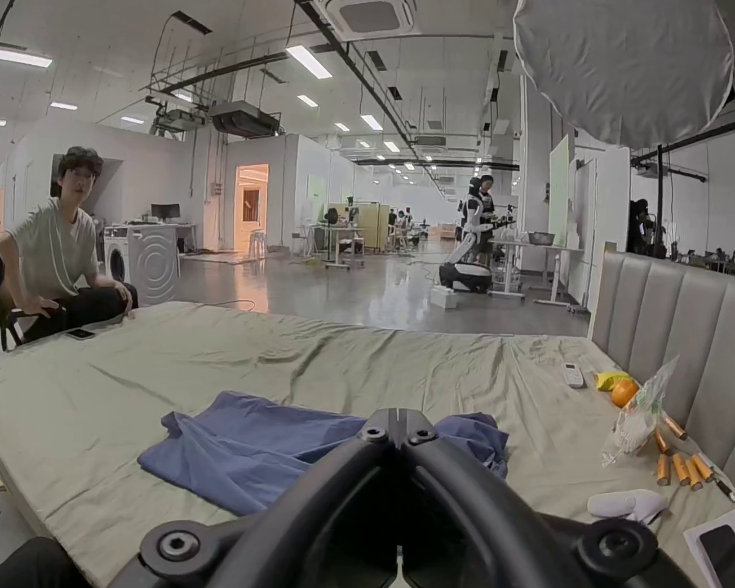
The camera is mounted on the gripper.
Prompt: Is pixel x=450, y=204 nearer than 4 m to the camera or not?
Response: no

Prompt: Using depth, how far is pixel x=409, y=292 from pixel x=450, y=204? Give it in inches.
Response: That's roughly 155.6 in.

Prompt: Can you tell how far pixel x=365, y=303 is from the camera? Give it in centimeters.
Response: 364.8 cm or so.

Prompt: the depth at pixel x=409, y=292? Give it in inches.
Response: It's roughly 167.2 in from the lens.

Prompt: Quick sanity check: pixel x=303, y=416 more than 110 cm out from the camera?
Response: no

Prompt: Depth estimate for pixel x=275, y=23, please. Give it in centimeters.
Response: It's 490.9 cm away.

